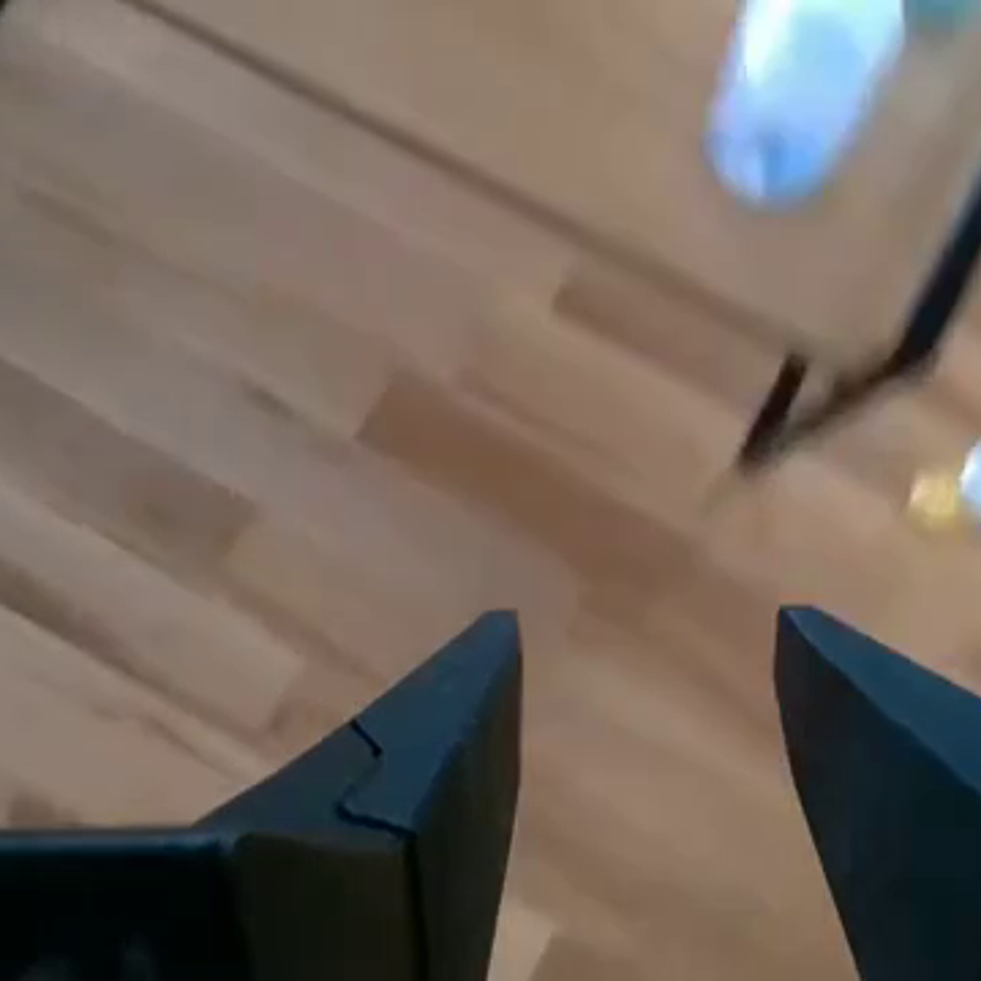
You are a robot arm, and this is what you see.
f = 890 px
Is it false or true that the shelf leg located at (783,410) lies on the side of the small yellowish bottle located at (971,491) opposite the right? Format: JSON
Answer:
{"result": "true"}
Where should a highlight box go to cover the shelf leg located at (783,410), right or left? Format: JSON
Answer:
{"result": "right"}
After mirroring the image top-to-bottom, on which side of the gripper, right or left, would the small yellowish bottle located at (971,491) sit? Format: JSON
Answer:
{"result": "right"}
